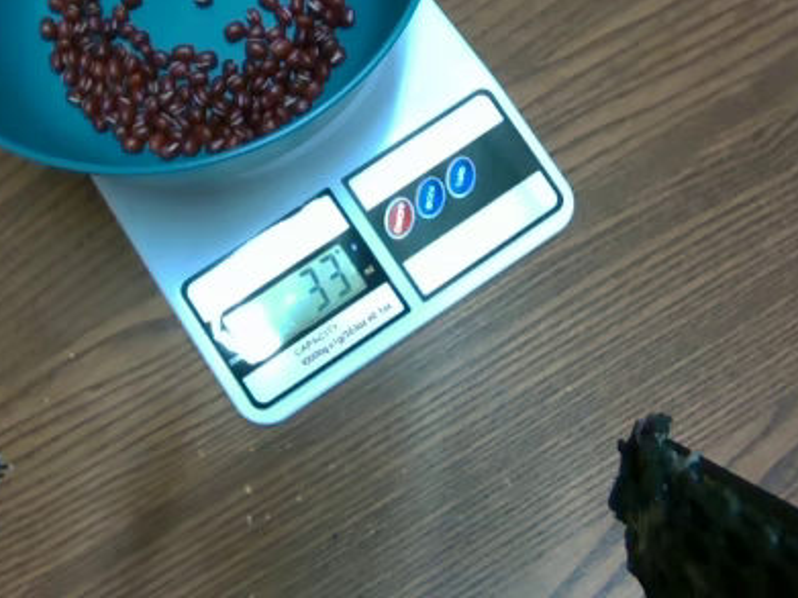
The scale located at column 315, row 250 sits 157 mm from the gripper's fingertips.
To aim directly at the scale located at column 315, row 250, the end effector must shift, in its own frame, down.
